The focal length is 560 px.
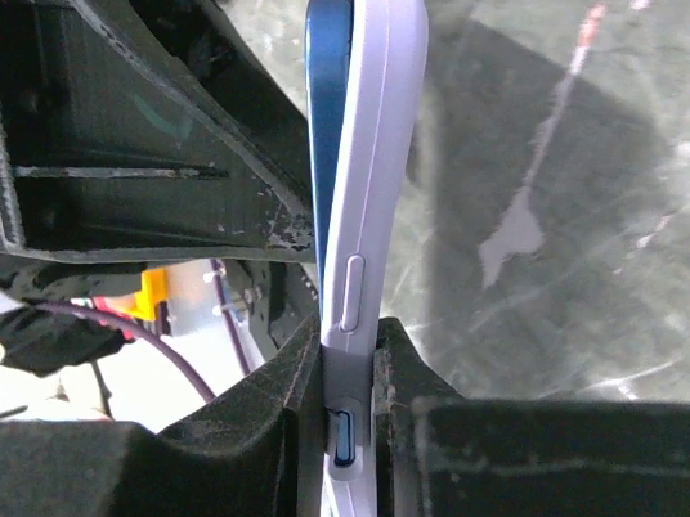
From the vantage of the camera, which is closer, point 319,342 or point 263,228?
point 319,342

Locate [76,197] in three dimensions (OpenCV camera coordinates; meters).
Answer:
(-0.070, -0.016, 0.150)

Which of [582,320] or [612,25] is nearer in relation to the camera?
[612,25]

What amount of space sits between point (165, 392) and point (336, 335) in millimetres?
2782

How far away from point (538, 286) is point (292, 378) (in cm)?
8.5

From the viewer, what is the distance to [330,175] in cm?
10.4

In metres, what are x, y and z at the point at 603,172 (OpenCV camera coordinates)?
(0.060, -0.020, 0.126)

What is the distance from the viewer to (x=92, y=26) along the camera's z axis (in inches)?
5.14

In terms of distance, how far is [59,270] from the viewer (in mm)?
331

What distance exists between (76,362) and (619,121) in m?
1.681

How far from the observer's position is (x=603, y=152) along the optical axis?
0.124m

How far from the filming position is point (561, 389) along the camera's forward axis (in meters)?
0.155

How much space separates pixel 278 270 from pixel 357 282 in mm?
247

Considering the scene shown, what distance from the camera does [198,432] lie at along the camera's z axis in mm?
74

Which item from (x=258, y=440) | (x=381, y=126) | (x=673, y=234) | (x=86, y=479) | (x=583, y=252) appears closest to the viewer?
(x=86, y=479)

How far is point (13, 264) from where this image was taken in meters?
0.320

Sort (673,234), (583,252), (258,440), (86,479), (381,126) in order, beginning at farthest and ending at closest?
(583,252) > (673,234) > (381,126) > (258,440) > (86,479)

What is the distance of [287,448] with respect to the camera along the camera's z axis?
7.2 centimetres

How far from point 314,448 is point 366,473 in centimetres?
2.1

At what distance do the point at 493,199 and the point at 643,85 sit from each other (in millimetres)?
56

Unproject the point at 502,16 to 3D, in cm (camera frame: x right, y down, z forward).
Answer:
(4.1, -6.3, 14.1)

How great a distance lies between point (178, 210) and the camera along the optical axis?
5.91 inches

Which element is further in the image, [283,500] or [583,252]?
[583,252]
